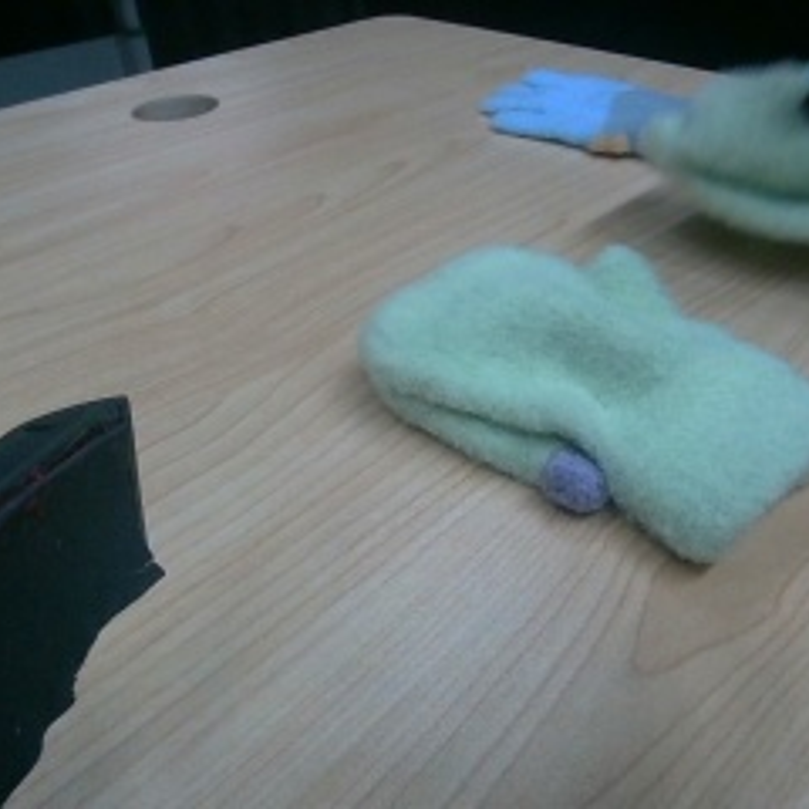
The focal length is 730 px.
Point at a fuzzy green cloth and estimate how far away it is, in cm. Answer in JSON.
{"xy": [537, 358], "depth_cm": 18.1}
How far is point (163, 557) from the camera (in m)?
0.164
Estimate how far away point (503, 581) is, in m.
0.156
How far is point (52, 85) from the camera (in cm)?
147.7
